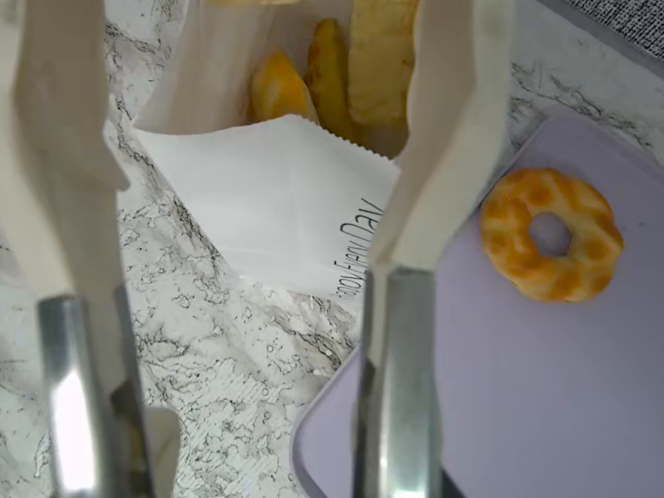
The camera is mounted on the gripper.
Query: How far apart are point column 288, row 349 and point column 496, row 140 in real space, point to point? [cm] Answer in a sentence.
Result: The distance separating point column 288, row 349 and point column 496, row 140 is roughly 34.8 cm.
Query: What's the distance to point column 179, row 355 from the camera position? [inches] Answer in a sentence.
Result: Along the camera's viewing axis, point column 179, row 355 is 15.3 in out.
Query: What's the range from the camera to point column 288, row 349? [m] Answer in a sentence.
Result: The camera sees point column 288, row 349 at a depth of 0.396 m.
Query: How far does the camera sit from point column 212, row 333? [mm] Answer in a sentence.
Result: In camera coordinates, point column 212, row 333 has a depth of 394 mm.
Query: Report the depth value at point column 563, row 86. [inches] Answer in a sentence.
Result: The distance between the lens and point column 563, row 86 is 18.3 in.
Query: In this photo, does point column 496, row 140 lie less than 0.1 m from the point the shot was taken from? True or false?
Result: True
